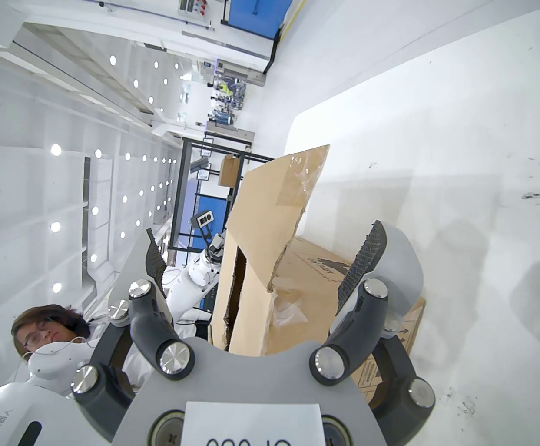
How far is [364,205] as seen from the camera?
303mm

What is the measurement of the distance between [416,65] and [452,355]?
30.5 centimetres

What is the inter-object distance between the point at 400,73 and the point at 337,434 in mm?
355

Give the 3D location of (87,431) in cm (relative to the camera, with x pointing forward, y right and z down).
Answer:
(34.7, -34.8, 40.3)

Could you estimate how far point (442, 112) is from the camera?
0.669 ft

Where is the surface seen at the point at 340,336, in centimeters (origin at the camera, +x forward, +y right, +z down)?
(6.5, 2.1, 3.5)

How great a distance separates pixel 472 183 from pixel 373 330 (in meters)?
0.187

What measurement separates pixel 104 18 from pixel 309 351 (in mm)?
4379

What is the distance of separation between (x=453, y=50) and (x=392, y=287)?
0.875ft

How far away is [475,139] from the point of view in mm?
173

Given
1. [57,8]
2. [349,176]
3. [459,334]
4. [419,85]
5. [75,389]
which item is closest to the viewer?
[75,389]

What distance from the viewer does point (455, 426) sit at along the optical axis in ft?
0.501

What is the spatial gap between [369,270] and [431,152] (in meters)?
0.205

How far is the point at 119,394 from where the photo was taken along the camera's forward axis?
6.0cm

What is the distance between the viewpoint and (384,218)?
0.263m

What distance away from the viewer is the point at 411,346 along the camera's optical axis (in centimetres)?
20.6

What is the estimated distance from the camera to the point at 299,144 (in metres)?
0.585

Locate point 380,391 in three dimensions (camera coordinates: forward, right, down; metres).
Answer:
(0.070, 0.038, 0.058)

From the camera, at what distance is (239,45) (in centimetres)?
321.8

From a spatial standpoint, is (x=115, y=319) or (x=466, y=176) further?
(x=466, y=176)

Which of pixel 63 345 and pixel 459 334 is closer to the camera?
pixel 459 334

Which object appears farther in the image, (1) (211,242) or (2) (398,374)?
(1) (211,242)

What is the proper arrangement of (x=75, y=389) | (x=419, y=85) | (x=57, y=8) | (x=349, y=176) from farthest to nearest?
(x=57, y=8) > (x=349, y=176) > (x=419, y=85) > (x=75, y=389)
